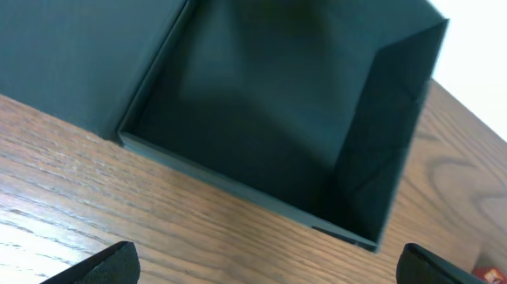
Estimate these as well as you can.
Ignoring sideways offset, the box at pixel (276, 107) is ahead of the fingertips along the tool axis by 17.6cm.
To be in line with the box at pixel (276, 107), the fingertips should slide 1.0cm right.
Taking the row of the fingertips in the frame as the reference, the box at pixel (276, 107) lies above it.
